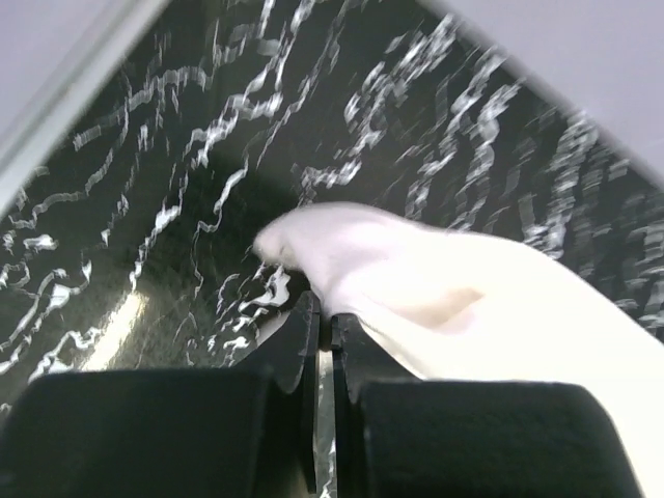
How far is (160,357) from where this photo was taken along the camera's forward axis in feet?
1.18

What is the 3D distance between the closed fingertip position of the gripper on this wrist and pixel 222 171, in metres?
0.29

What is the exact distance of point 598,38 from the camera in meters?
0.46

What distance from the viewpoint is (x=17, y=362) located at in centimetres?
32.8

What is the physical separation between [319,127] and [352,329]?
0.36 metres

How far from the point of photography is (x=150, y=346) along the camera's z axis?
0.36m

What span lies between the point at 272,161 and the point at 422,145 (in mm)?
179

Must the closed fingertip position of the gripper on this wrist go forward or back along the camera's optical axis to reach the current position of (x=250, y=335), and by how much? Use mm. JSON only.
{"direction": "forward", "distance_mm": 238}

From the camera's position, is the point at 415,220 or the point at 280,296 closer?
the point at 280,296

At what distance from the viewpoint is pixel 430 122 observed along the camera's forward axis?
0.48 meters

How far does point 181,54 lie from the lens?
1.304 feet

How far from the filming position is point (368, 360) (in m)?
0.09

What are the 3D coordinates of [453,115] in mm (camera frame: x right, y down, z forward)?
(146, -167, 489)

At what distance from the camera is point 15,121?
346 mm

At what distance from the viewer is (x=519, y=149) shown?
20.26 inches

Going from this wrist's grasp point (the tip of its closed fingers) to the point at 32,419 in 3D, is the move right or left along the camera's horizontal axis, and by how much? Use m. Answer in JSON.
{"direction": "left", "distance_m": 0.022}

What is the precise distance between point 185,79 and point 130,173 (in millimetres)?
109

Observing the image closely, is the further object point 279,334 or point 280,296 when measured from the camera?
point 280,296

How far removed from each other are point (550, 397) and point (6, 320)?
414 millimetres

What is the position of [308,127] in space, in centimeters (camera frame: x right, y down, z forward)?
(-2.6, -13.4, 43.0)

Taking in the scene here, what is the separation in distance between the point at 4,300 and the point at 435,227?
0.41 metres

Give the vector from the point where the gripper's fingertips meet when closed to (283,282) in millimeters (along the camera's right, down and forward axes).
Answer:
(-47, 10, 253)

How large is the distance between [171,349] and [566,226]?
0.49 meters

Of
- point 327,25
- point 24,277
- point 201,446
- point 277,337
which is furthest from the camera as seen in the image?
point 327,25

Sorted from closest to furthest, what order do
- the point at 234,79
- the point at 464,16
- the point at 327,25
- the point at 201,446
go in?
the point at 201,446 < the point at 234,79 < the point at 327,25 < the point at 464,16

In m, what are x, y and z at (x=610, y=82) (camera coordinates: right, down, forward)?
(0.344, -0.211, 0.496)

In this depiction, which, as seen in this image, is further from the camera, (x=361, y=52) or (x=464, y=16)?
(x=464, y=16)
